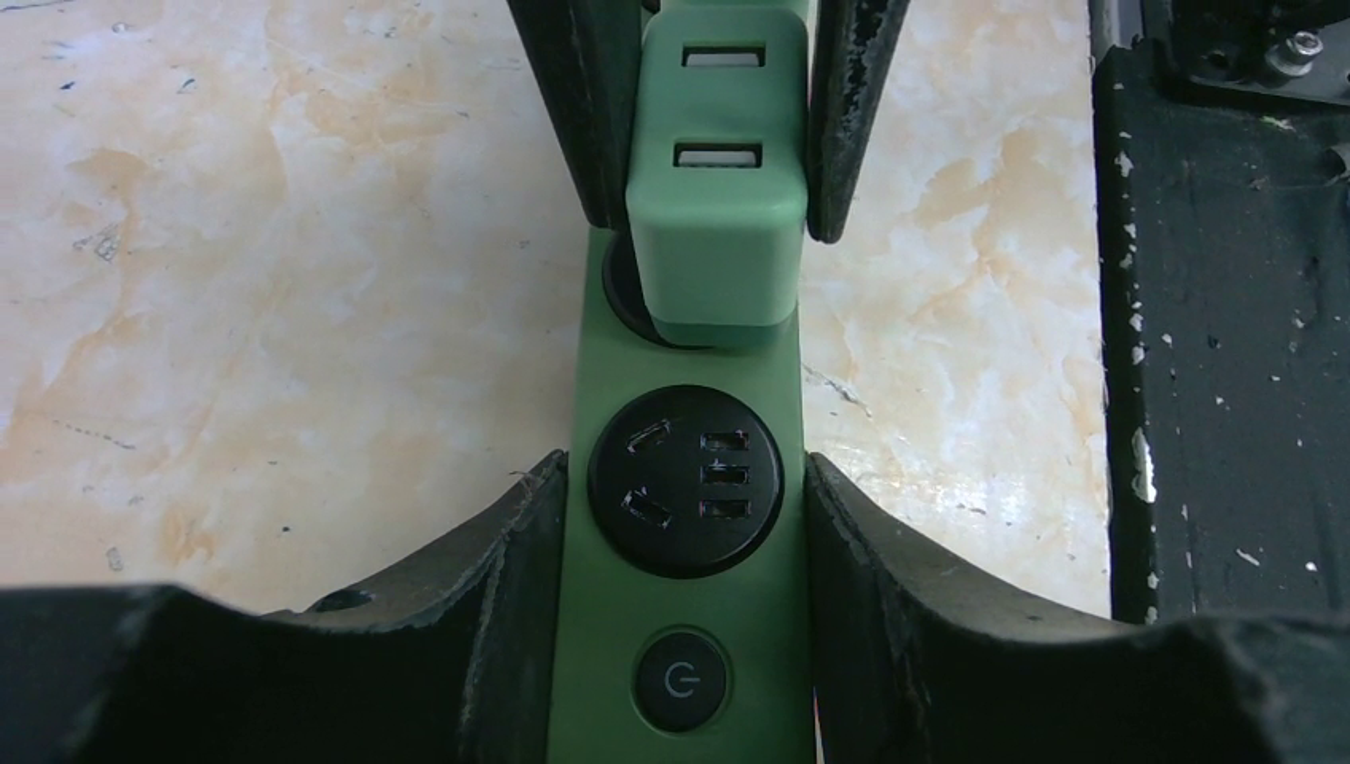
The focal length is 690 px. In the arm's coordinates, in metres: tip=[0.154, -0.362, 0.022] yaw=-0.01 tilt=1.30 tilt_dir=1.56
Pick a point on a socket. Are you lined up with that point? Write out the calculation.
Socket: pixel (686, 465)
Spot straight below the gripper: (686, 471)
Offset right in the picture ≈ 0.000 m
Offset up in the picture ≈ -0.006 m
Picture right, in the arm's axes = (cos(yaw), sin(yaw)) = (cos(-0.01), sin(-0.01)) = (1.000, -0.010)
Picture up, in the arm's axes = (-sin(yaw), cos(yaw)) = (0.010, 1.000)
Move = offset right * picture right + offset up * picture up = 0.000 * (1.000, -0.010) + (-0.006) * (0.010, 1.000) = (0.000, -0.006) m
Goal = tip + move = (0.154, -0.362) + (0.000, -0.006) = (0.154, -0.368) m
Distance to move = sqrt(0.000^2 + (-0.006)^2) = 0.006 m
Lined up (within 0.02 m)? 0.006 < 0.02, so yes
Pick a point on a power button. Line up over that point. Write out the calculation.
Power button: pixel (682, 669)
Spot straight below the gripper: (686, 471)
Offset right in the picture ≈ -0.001 m
Offset up in the picture ≈ -0.041 m
Picture right, in the arm's axes = (cos(yaw), sin(yaw)) = (cos(-0.01), sin(-0.01)) = (1.000, -0.010)
Picture up, in the arm's axes = (-sin(yaw), cos(yaw)) = (0.010, 1.000)
Move = offset right * picture right + offset up * picture up = -0.001 * (1.000, -0.010) + (-0.041) * (0.010, 1.000) = (-0.001, -0.041) m
Goal = tip + move = (0.154, -0.362) + (-0.001, -0.041) = (0.153, -0.403) m
Distance to move = sqrt((-0.001)^2 + (-0.041)^2) = 0.041 m
Lined up already (within 0.02 m)? 0.041 >= 0.02, so no
